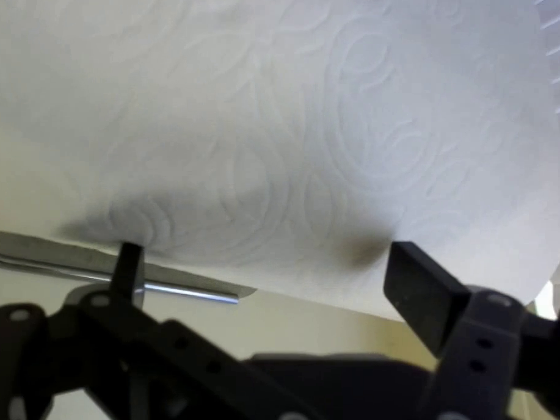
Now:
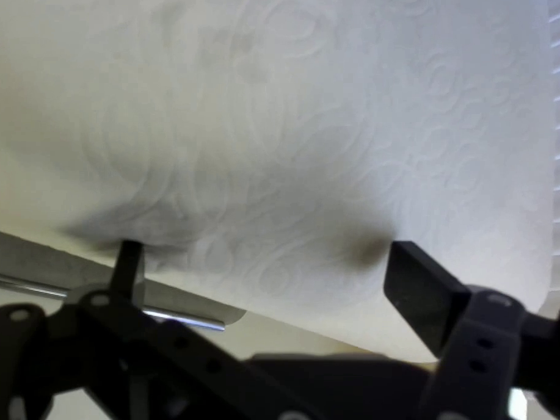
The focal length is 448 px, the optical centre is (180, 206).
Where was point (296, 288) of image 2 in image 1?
[295, 248]
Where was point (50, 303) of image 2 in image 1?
[56, 283]
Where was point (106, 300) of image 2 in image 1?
on the gripper
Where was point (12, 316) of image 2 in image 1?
on the gripper
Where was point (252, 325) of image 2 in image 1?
[270, 298]
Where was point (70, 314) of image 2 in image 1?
on the gripper
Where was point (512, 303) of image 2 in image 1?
on the gripper
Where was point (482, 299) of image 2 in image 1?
on the gripper
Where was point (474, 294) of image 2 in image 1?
on the gripper
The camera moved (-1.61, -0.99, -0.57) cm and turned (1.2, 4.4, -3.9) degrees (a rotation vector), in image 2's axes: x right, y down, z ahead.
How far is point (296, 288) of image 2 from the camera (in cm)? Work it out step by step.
Match in image 1: (295, 248)
Lens distortion: small
Corrected for the turn = (295, 248) rotated by (-1.2, -4.4, 3.9) degrees = (256, 263)
Shift in x = 256 - 296 = -40 px
Pixels from centre = 256 - 180 = 76 px
Depth = (focal length × move right - pixels from centre × move ahead) / shift = (448 × (-1.61) - 76 × (-0.57)) / (-40) = (-721.28 - (-43.32)) / (-40) = -677.96 / (-40) = 16.9 cm
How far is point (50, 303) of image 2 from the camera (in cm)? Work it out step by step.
Match in image 1: (56, 283)
Lens distortion: small
Corrected for the turn = (56, 283) rotated by (-1.2, -4.4, 3.9) degrees = (12, 285)
Shift in x = 12 - 50 = -38 px
Pixels from centre = 12 - 180 = -168 px
Depth = (focal length × move right - pixels from centre × move ahead) / shift = (448 × (-1.61) - (-168) × (-0.57)) / (-38) = (-721.28 - 95.76) / (-38) = -817.04 / (-38) = 21.5 cm
